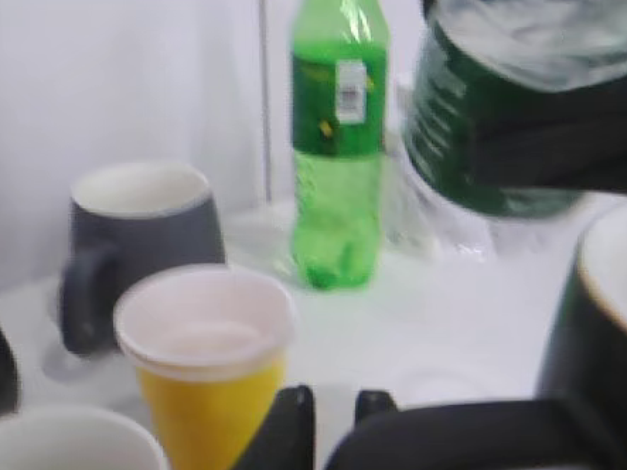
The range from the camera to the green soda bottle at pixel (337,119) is 41.1 cm.
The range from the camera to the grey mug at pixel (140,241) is 36.6 cm.
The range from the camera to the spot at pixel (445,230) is 51.2 cm.
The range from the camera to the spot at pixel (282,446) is 9.4 cm.
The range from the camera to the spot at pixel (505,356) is 40.5 cm.
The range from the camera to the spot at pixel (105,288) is 36.3 cm.
